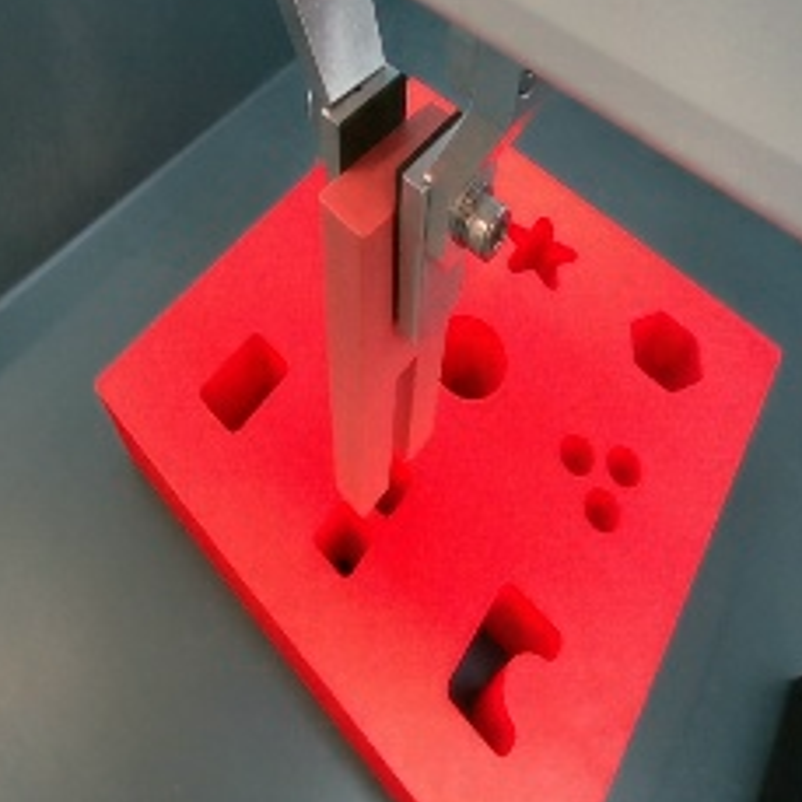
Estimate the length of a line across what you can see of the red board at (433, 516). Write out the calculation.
Actual size ≈ 23.0 cm
Edges: (292, 658), (676, 274)
Size in pixels = √((676 - 292)² + (658 - 274)²) = 543 px
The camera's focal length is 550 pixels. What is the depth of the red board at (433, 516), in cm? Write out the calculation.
Distance from the camera = focal length × actual size / size in pixels = 550 × 23.0 / 543 = 23.3 cm
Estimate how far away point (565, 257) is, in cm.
28.2
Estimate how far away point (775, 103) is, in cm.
5.8
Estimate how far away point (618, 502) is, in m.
0.222
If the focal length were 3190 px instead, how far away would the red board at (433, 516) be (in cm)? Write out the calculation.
Distance from the camera = focal length × actual size / size in pixels = 3190 × 23.0 / 543 = 135.1 cm
